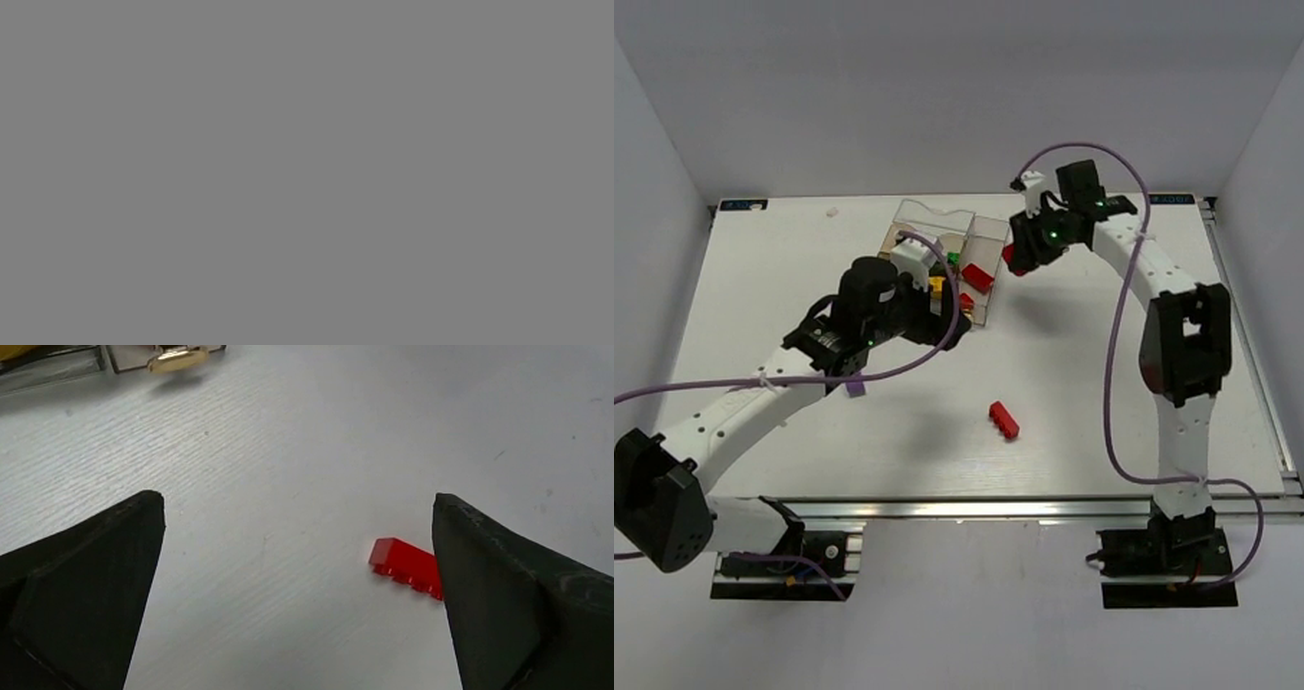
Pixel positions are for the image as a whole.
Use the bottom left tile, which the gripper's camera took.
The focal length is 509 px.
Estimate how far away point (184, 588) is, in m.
0.328
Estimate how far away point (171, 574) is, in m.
0.328
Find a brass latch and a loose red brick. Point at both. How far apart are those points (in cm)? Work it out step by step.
Brass latch: pixel (175, 362), depth ≈ 32.1 cm
Loose red brick: pixel (403, 566), depth ≈ 33.9 cm
Difference in the image plane ≈ 19.9 cm
Depth difference = 33.9 - 32.1 = 1.8 cm
Total distance = sqrt(difference in the image plane^2 + depth difference^2) = sqrt(19.9^2 + 1.8^2) = 20.0 cm
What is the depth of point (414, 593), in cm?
36.8
